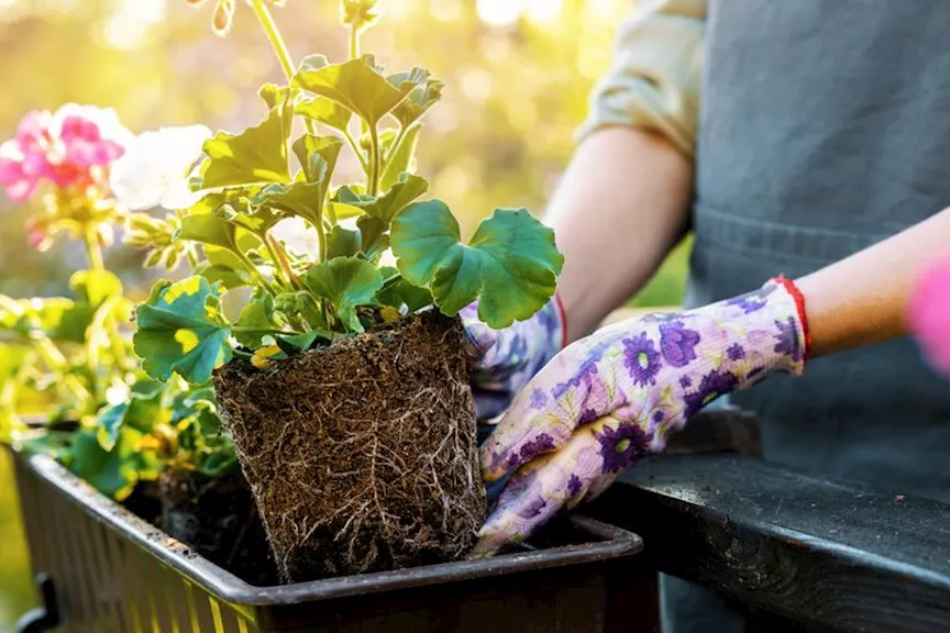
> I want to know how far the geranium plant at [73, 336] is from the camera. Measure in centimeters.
The distance from the camera to the geranium plant at [73, 336] is 126.4 centimeters.
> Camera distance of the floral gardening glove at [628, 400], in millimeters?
The z-distance from the camera to the floral gardening glove at [628, 400] is 975 millimeters.
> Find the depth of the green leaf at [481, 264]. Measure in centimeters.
The camera is separated from the green leaf at [481, 264] by 91.7 centimeters.
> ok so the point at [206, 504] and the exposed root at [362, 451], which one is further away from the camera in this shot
In terms of distance to the camera, between the point at [206, 504] and the exposed root at [362, 451] the larger belongs to the point at [206, 504].
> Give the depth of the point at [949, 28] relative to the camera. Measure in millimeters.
From where the picture was taken, the point at [949, 28] is about 1224 millimeters away.
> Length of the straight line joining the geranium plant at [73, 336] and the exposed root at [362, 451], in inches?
The exposed root at [362, 451] lies at a distance from the geranium plant at [73, 336] of about 16.4 inches.
